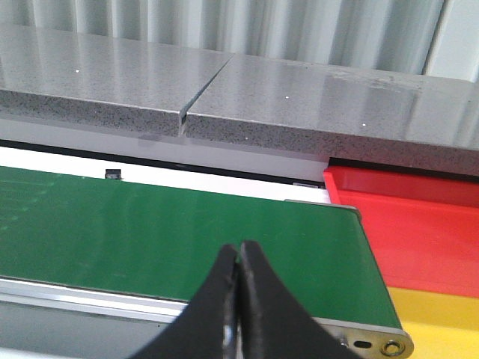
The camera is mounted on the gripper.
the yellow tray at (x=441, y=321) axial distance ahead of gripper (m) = 0.171
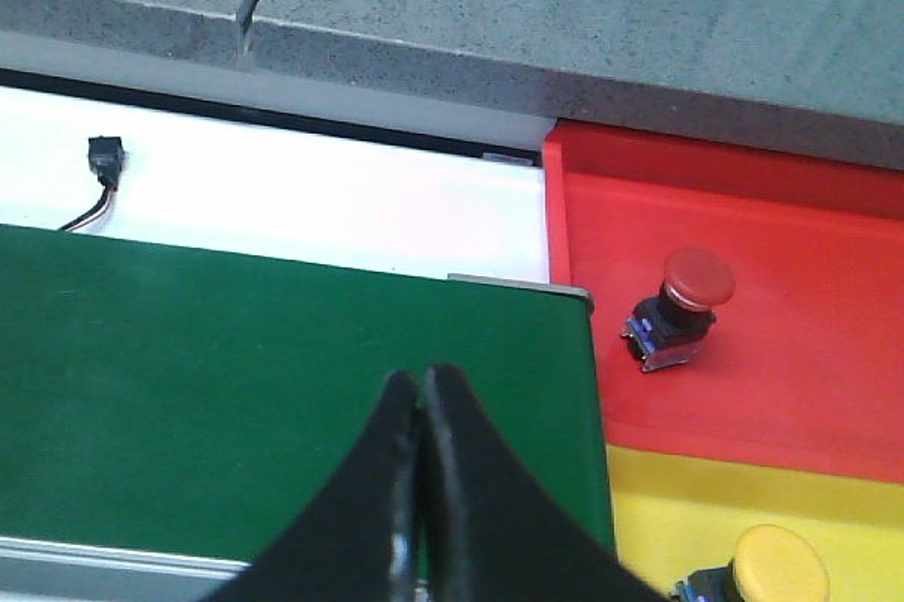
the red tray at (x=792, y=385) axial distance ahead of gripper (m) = 0.291
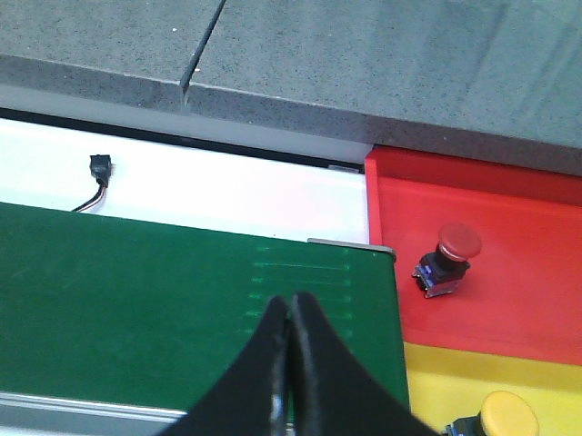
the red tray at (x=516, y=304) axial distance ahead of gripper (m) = 0.293
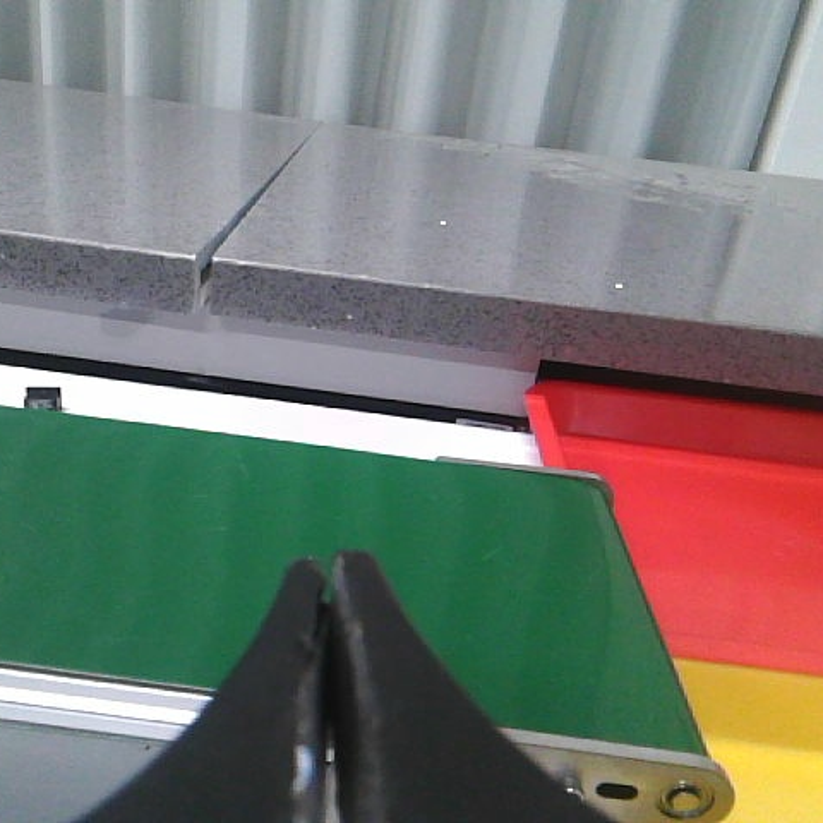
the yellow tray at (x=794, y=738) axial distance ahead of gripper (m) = 0.170
